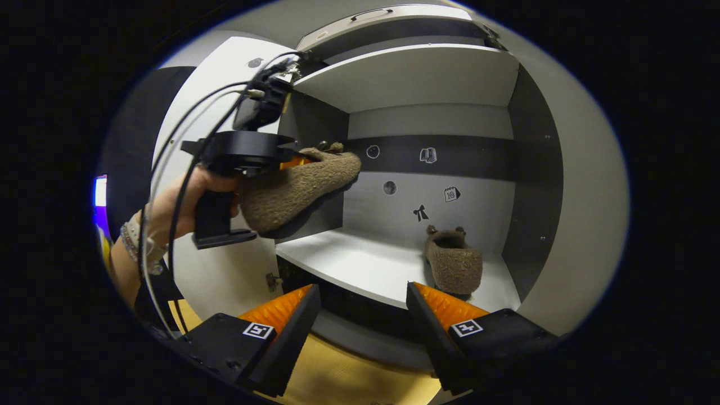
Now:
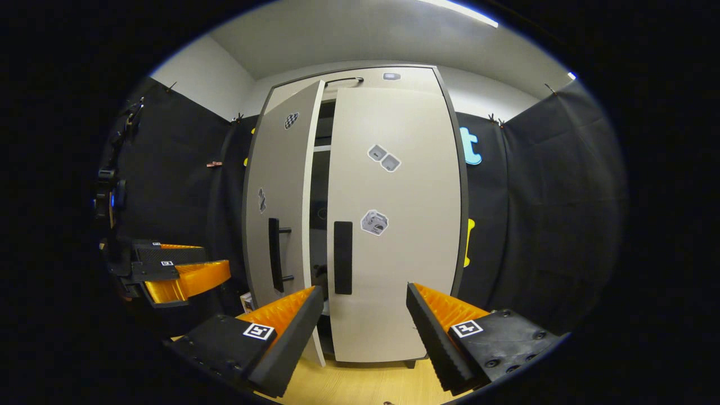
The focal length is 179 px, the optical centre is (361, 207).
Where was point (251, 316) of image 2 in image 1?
on the gripper
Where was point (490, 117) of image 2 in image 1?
out of view
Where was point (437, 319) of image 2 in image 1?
on the gripper
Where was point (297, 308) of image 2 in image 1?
on the gripper
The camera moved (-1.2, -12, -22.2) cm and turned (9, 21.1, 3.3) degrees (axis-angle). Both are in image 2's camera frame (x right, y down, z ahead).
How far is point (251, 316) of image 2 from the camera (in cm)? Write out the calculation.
Match in image 1: it moves with the camera, so can't triangulate
Estimated depth ≈ 7.6 cm
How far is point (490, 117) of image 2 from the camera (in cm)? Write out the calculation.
Match in image 1: out of view, so can't triangulate
Estimated depth ≈ 100.6 cm
